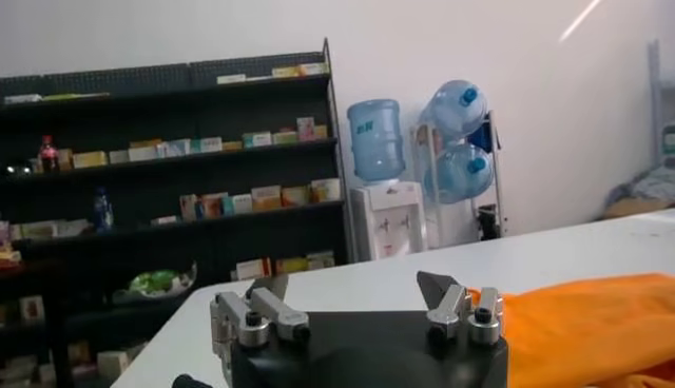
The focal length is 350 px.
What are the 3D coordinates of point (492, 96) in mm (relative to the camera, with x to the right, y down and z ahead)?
(923, -614, 2103)

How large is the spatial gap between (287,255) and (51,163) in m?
1.197

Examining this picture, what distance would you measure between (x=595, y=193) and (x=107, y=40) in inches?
119.72

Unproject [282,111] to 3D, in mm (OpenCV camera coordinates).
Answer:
(-326, -477, 1927)

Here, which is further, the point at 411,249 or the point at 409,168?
the point at 409,168

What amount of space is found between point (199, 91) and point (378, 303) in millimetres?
1519

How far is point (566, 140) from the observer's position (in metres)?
2.198

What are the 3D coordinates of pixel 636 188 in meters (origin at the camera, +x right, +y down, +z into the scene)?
(1.873, -0.057, 2.170)

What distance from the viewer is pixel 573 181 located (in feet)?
7.308

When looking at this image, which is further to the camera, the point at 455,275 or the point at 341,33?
the point at 341,33

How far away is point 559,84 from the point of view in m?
2.155

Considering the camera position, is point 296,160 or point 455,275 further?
point 296,160

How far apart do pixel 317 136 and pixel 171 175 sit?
82.6 cm

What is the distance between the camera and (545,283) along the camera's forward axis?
486 mm

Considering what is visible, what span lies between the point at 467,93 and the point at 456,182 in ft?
1.396

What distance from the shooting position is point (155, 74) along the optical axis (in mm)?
1808

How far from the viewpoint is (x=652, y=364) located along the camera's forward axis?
0.846ft

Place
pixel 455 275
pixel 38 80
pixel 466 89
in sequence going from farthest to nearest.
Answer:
1. pixel 38 80
2. pixel 466 89
3. pixel 455 275

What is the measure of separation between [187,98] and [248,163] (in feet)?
1.468

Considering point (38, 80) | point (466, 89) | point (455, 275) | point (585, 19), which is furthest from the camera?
point (585, 19)

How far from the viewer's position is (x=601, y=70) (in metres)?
2.184

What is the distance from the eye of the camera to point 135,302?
166.0cm

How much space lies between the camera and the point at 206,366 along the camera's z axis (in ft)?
1.272
